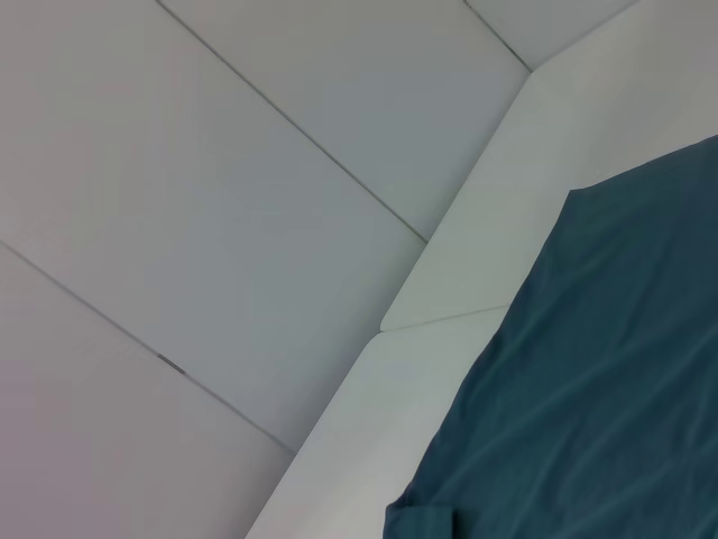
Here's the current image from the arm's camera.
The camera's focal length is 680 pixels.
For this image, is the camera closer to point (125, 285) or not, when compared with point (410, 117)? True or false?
true
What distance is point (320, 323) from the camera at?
1026mm
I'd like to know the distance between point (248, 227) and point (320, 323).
180mm
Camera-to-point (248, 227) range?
994mm
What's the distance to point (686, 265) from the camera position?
530mm
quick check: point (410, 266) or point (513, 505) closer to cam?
point (513, 505)
